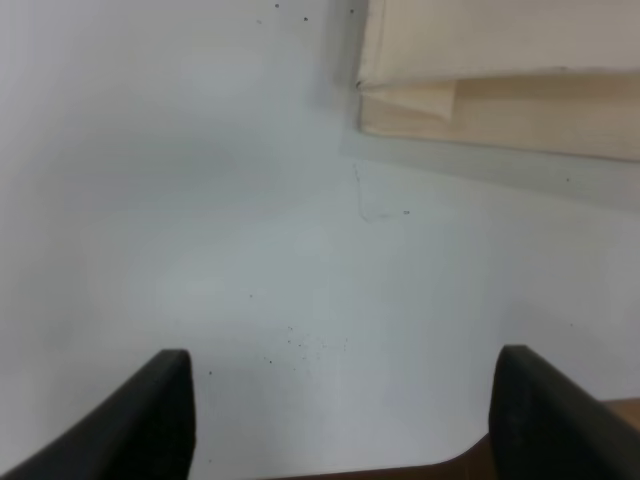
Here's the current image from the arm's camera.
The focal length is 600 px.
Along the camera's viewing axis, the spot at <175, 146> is 39.7 cm out.
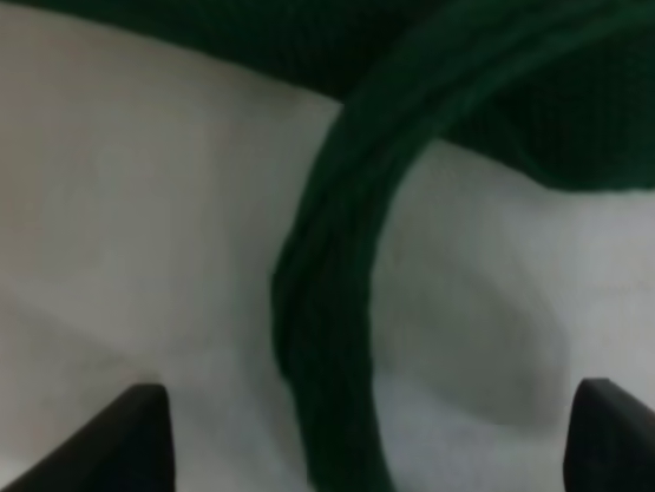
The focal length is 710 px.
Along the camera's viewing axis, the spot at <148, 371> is 14.2 cm out.
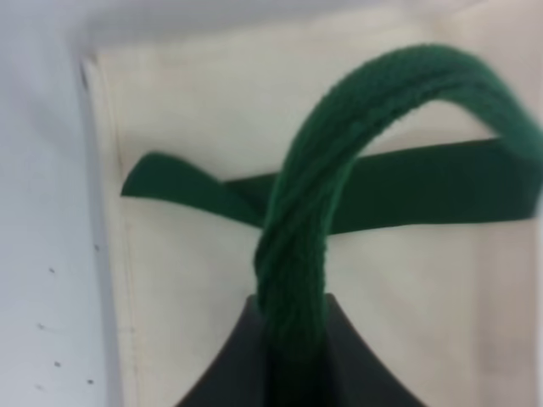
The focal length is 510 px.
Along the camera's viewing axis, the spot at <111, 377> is 34.4 cm out.
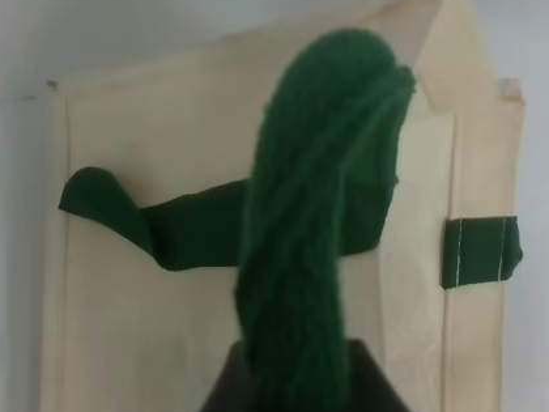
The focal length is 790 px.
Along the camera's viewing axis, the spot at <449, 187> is 45.6 cm out.
